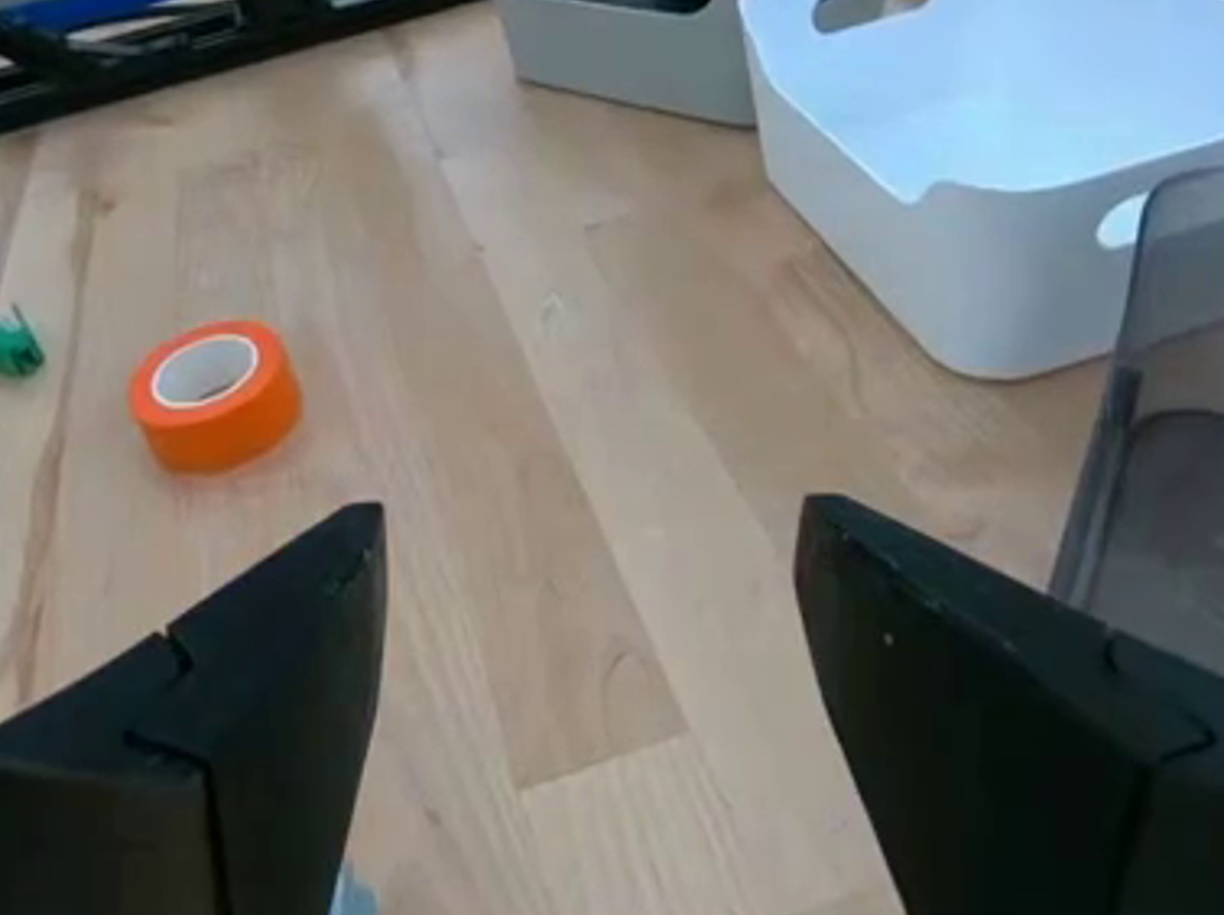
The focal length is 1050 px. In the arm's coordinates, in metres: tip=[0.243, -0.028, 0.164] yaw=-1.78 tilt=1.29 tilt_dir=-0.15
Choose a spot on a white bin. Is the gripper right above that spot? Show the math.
White bin: at (978, 121)
Spot straight below the gripper: below the image
Offset right in the image ≈ 0.185 m
Offset up in the image ≈ 0.367 m
Image right, in the arm's axes = (cos(yaw), sin(yaw)) = (cos(-1.78), sin(-1.78)) = (-0.208, -0.978)
Image up, in the arm's axes = (-sin(yaw), cos(yaw)) = (0.978, -0.208)
Move = offset right × image right + offset up × image up = 0.185 × (-0.208, -0.978) + 0.367 × (0.978, -0.208) = (0.320, -0.257) m
New position = tip + move = (0.243, -0.028) + (0.320, -0.257) = (0.563, -0.285) m
Distance to move = √(0.320² + (-0.257)²) = 0.410 m
Lined up (within 0.02 m)? 0.410 ≥ 0.02, so no
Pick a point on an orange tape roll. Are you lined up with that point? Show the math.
Orange tape roll: at (212, 384)
Spot straight below the gripper: below the image
Offset right in the image ≈ -0.150 m
Offset up in the image ≈ 0.244 m
Image right, in the arm's axes = (cos(yaw), sin(yaw)) = (cos(-1.78), sin(-1.78)) = (-0.208, -0.978)
Image up, in the arm's axes = (-sin(yaw), cos(yaw)) = (0.978, -0.208)
Move = offset right × image right + offset up × image up = -0.150 × (-0.208, -0.978) + 0.244 × (0.978, -0.208) = (0.270, 0.096) m
New position = tip + move = (0.243, -0.028) + (0.270, 0.096) = (0.513, 0.068) m
Distance to move = √(0.270² + 0.096²) = 0.287 m
Lined up (within 0.02 m)? 0.287 ≥ 0.02, so no
